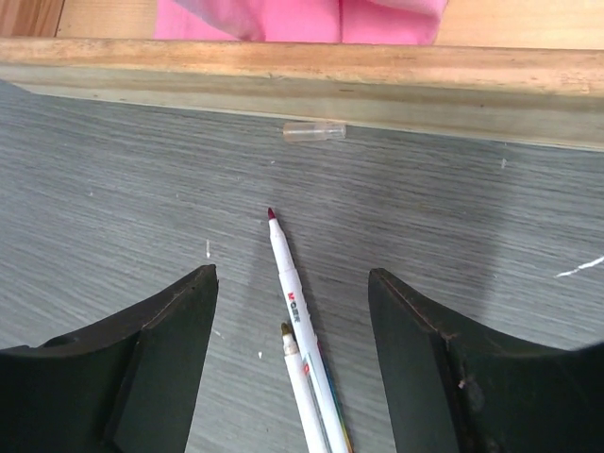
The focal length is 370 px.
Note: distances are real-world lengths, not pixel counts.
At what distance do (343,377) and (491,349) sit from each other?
129 mm

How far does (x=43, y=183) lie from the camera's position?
0.263 m

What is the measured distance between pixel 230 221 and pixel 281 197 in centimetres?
3.3

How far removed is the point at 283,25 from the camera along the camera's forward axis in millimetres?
169

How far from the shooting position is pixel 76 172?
10.01 inches

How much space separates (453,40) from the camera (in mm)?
180

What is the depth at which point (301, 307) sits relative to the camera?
187mm

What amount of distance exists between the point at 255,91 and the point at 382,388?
0.512 ft

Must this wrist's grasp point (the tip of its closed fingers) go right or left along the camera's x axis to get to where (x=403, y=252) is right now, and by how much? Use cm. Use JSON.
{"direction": "right", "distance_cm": 5.4}

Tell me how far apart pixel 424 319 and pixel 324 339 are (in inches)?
4.18

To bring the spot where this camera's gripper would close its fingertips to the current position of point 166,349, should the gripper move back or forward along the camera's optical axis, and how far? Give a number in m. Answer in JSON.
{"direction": "back", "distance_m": 0.054}

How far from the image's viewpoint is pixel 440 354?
75 millimetres

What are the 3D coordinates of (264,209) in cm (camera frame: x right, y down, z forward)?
(-1.8, -1.2, 20.7)

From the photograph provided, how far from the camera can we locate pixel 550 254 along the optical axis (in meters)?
0.162

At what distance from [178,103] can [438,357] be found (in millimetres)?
206

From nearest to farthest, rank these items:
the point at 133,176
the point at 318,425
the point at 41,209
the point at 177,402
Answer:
the point at 177,402, the point at 318,425, the point at 133,176, the point at 41,209

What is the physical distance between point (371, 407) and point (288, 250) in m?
0.087

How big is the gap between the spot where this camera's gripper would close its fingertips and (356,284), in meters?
0.051

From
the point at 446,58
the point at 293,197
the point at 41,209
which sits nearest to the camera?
the point at 446,58

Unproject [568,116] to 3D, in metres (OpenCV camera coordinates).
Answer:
(0.101, -0.043, 0.137)

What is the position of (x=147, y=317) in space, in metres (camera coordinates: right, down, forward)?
(-0.037, 0.022, 0.092)

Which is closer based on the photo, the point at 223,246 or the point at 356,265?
the point at 356,265

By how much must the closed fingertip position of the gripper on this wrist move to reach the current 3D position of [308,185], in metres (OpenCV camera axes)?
(0.008, -0.042, 0.051)

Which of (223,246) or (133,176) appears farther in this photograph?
(133,176)

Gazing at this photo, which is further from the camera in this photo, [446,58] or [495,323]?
[495,323]

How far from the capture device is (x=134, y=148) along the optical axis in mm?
240

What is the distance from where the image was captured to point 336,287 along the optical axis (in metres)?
0.190
